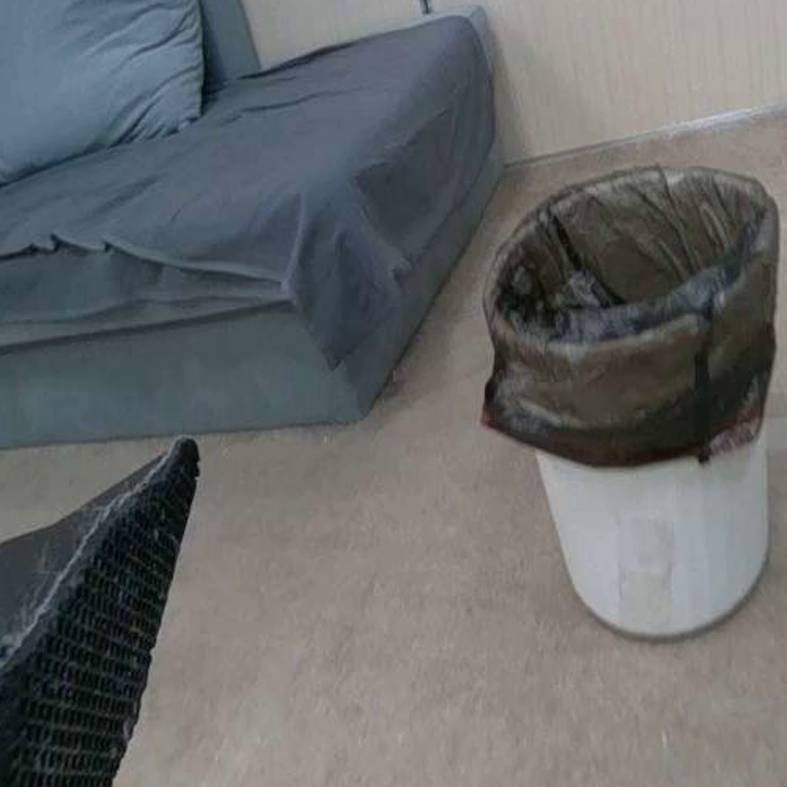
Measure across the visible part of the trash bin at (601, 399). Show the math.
Actual size ≈ 21.4 cm
Edge pixels: (485, 396), (764, 404)
Size in the image = √((764 − 485)² + (404 − 396)²) = 279 px
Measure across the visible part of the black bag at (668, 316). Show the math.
Actual size ≈ 21.3 cm
Edge pixels: (486, 314), (771, 318)
Size in the image = √((771 − 486)² + (318 − 314)²) = 285 px
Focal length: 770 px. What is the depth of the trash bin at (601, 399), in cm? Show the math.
Depth = focal length × actual size ÷ size in the image = 770 × 21.4 ÷ 279 = 59.1 cm
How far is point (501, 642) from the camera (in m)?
0.690
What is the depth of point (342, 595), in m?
0.810
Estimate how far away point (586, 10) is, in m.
1.483
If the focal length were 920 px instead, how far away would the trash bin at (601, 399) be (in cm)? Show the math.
Depth = focal length × actual size ÷ size in the image = 920 × 21.4 ÷ 279 = 70.6 cm
